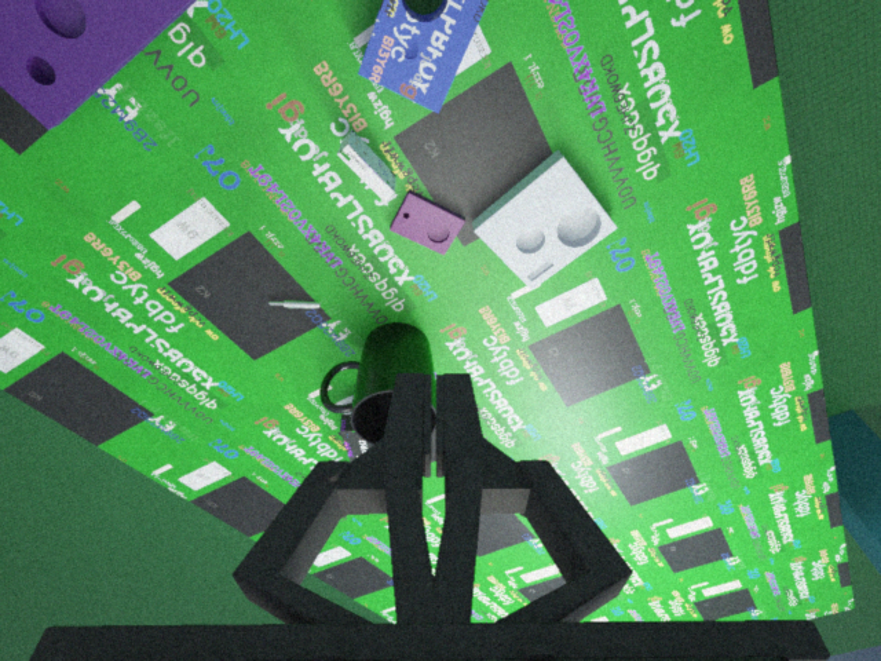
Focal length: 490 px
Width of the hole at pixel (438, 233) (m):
0.023
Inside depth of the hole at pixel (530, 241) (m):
0.010
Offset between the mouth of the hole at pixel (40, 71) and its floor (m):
0.017
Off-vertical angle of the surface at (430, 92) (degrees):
90
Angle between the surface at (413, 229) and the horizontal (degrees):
0
